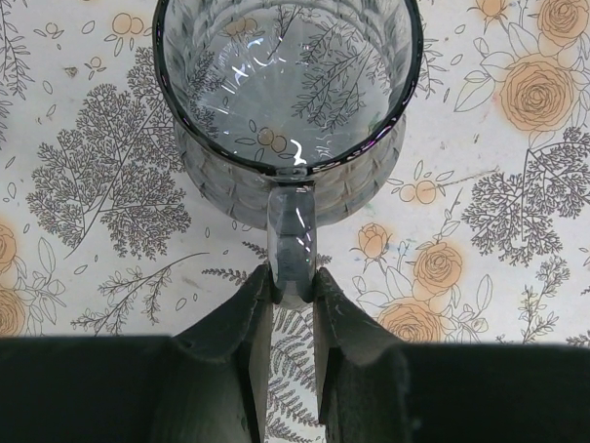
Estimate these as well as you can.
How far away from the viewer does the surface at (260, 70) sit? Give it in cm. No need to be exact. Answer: 20 cm
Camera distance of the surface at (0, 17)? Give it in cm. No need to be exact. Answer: 20 cm
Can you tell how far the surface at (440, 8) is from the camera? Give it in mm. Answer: 199 mm
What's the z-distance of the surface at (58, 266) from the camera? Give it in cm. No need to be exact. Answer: 21 cm
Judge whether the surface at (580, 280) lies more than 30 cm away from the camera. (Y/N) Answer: N
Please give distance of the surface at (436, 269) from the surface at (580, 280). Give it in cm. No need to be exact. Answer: 8 cm
